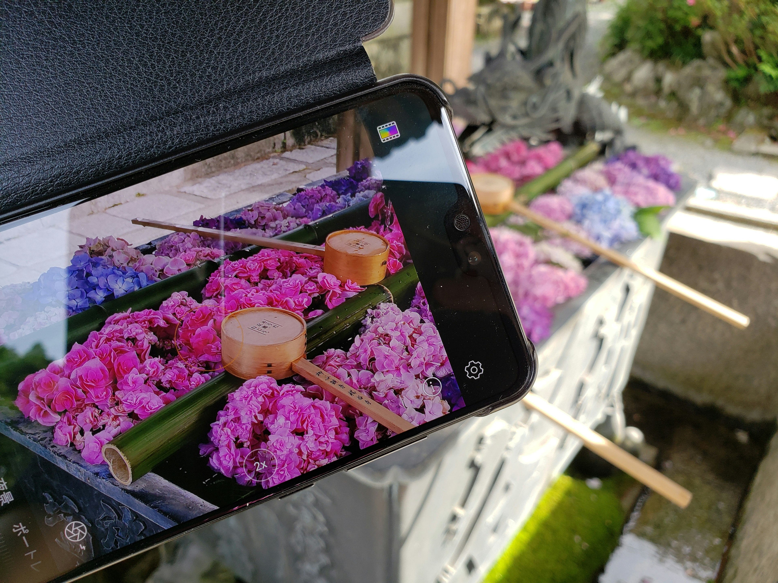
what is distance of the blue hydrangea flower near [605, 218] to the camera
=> Approximately 111.5 cm.
